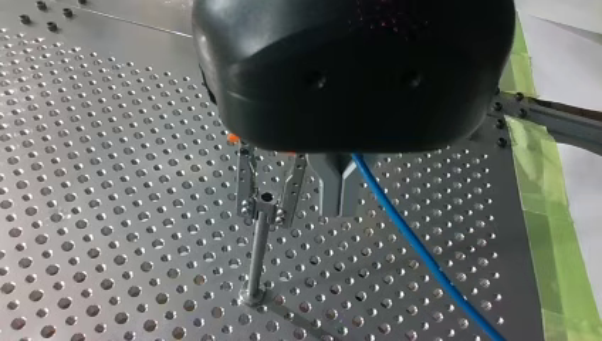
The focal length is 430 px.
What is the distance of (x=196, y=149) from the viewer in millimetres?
394

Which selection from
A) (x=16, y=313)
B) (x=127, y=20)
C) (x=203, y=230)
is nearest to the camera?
(x=16, y=313)

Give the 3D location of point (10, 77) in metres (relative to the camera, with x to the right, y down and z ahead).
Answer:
(-0.282, -0.102, 0.411)

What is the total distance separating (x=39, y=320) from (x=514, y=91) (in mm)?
533

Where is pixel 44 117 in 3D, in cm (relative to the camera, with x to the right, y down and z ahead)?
(-23.5, -6.0, 38.9)

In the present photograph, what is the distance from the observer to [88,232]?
0.328m

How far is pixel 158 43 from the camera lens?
0.478 m

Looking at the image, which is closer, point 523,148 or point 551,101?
point 523,148

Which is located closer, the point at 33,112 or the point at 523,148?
the point at 33,112

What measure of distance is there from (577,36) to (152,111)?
0.613 meters

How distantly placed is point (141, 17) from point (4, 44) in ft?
0.464

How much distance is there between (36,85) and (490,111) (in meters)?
0.477

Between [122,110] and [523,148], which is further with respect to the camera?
[523,148]

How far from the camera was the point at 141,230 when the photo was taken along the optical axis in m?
0.336

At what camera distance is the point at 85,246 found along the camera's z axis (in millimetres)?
320

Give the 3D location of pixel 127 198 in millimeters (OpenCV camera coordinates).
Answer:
(-145, 12, 351)

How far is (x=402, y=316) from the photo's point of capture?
1.069 ft

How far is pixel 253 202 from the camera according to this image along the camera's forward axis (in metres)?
0.225

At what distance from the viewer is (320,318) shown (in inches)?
12.40

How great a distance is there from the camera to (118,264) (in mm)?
316

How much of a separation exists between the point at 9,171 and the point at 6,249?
0.074 m

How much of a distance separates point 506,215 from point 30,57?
490mm

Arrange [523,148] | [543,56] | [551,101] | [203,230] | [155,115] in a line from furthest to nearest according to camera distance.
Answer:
[543,56] → [551,101] → [523,148] → [155,115] → [203,230]
